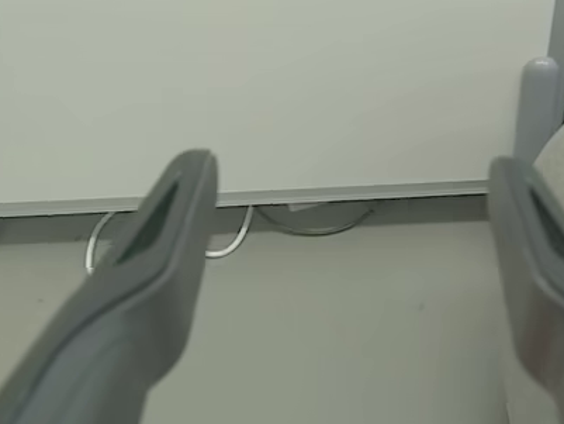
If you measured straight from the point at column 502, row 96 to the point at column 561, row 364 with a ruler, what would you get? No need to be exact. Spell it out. six hundred ninety-four millimetres
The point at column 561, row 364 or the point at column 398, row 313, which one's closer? the point at column 561, row 364
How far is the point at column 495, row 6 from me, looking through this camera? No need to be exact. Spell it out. six hundred fifty-six millimetres
